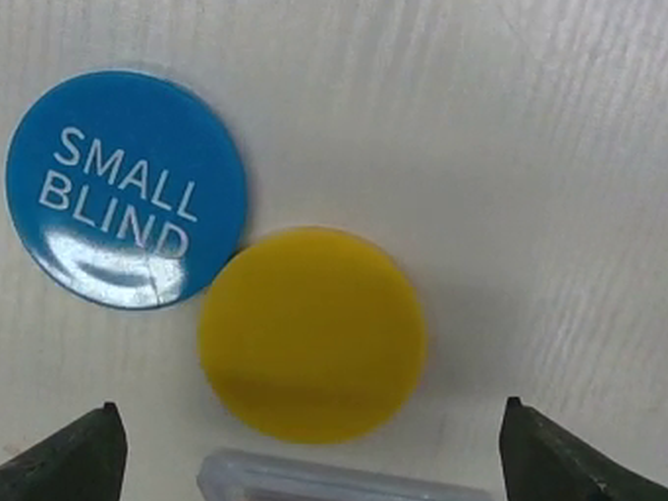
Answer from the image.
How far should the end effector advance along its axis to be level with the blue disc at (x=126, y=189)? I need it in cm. Estimated 4.3 cm.
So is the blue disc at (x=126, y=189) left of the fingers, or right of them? For the blue disc at (x=126, y=189), it's left.
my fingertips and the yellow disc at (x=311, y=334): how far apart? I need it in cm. Distance is 2.7 cm.
